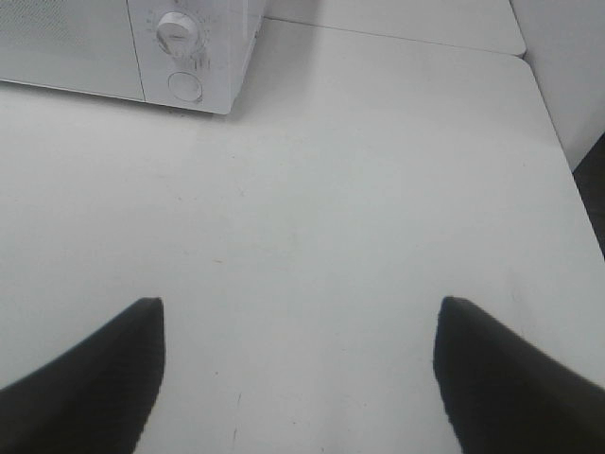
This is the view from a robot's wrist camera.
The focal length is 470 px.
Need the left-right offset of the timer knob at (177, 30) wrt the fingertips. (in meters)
Lining my fingers up with the timer knob at (177, 30) takes a sideways move of 0.105 m to the left.

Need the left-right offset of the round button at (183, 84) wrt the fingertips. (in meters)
Lining my fingers up with the round button at (183, 84) takes a sideways move of 0.114 m to the left.

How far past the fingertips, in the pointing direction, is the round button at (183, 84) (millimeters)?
Looking down the gripper's axis, the fingertips are behind the round button at (183, 84) by 406 mm.

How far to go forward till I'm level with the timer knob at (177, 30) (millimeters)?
Projected onto the approach axis, the distance from the fingertips to the timer knob at (177, 30) comes to 358 mm.

